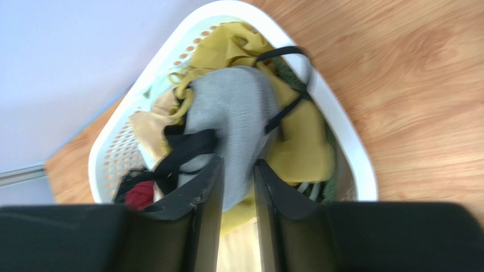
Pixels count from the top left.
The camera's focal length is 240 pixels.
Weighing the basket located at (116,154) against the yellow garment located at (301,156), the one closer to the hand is the yellow garment.
